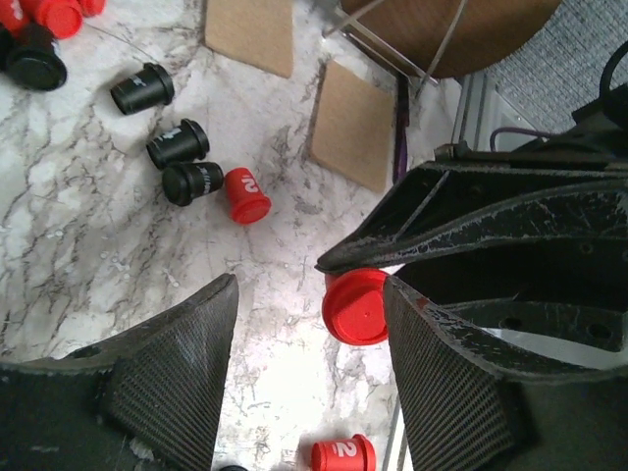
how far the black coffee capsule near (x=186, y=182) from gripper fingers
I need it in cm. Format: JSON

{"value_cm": 18.2}

